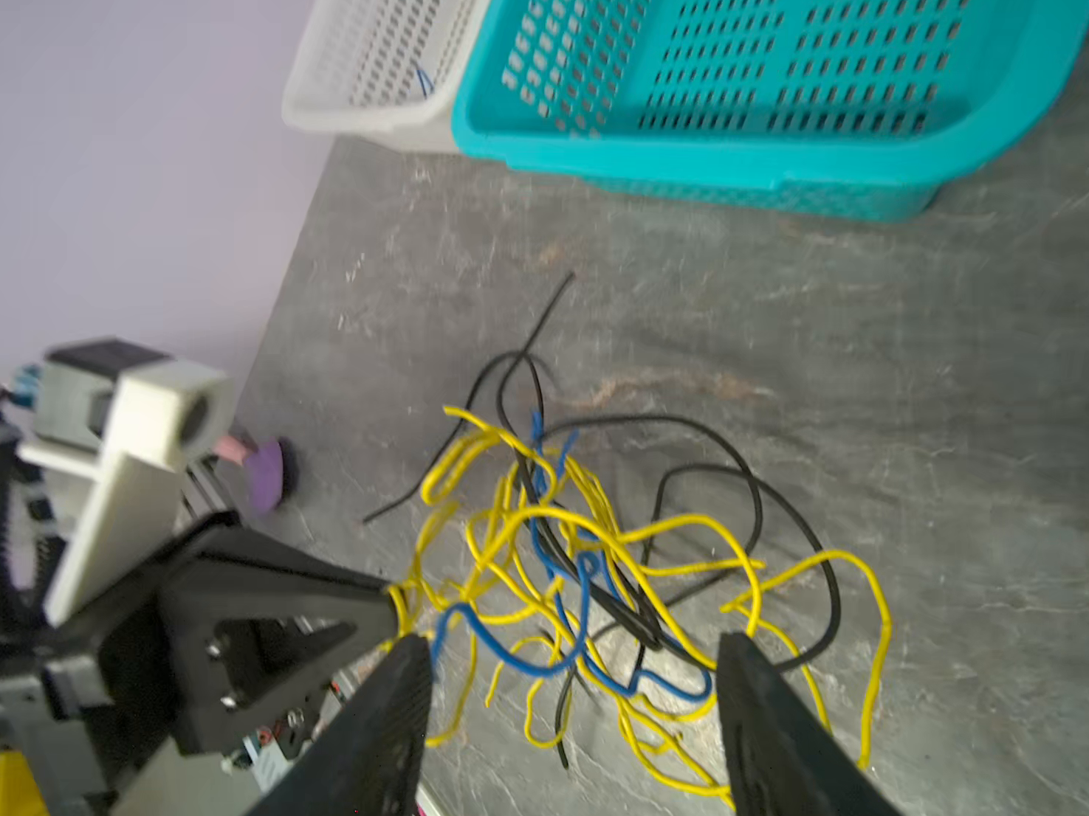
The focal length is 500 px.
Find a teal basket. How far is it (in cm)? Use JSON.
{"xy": [808, 83], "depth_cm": 27.4}
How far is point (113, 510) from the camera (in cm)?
17.3
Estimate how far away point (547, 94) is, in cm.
30.9
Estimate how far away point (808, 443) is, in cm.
23.9
